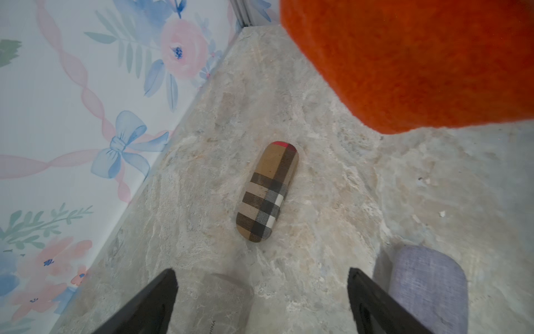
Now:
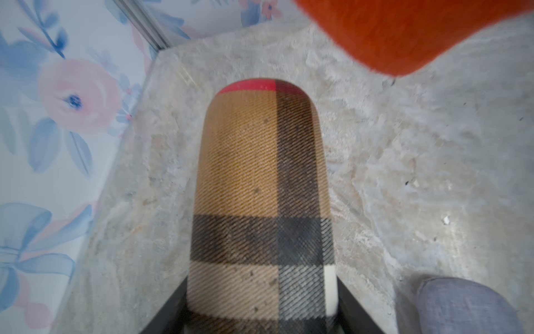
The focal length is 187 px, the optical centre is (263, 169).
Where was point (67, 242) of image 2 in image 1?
[149, 152]
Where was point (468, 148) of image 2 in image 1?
[486, 166]
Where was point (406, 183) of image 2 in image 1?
[419, 178]
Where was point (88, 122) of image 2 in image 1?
[182, 70]
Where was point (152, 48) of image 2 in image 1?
[238, 23]
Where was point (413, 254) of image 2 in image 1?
[404, 229]
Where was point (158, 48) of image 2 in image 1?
[243, 25]
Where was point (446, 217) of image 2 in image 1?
[443, 212]
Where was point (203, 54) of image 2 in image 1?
[279, 37]
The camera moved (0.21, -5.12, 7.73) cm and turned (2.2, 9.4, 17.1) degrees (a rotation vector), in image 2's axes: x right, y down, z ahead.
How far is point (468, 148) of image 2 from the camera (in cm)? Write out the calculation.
In image 1: (486, 166)
Lens distortion: small
Without the rotation = (486, 166) rotated by (-2.2, -9.4, -17.1) degrees = (415, 122)
Shift in x = 415 - 468 = -53 px
Pixels from centre = 415 - 263 = 152 px
Depth = (focal length × move right - pixels from centre × move ahead) / shift = (187 × 0.21 - 152 × 7.73) / (-53) = (39.27 - 1174.96) / (-53) = -1135.69 / (-53) = 21.4 cm
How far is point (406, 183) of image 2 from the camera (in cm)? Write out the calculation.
In image 1: (419, 178)
Lens distortion: small
Without the rotation = (419, 178) rotated by (-2.2, -9.4, -17.1) degrees = (370, 147)
Shift in x = 370 - 406 = -36 px
Pixels from centre = 370 - 263 = 107 px
Depth = (focal length × move right - pixels from centre × move ahead) / shift = (187 × 0.21 - 107 × 7.73) / (-36) = (39.27 - 827.11) / (-36) = -787.84 / (-36) = 21.9 cm
